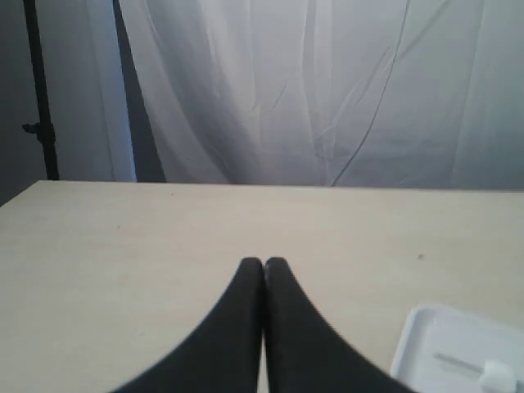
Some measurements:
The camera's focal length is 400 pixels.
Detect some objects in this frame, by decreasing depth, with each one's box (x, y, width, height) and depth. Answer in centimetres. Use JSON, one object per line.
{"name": "black metal stand", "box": [22, 0, 37, 180], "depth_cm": 78.0}
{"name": "white curtain", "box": [120, 0, 404, 188], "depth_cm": 75.3}
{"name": "white plastic tray", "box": [391, 305, 133, 88], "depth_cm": 39.3}

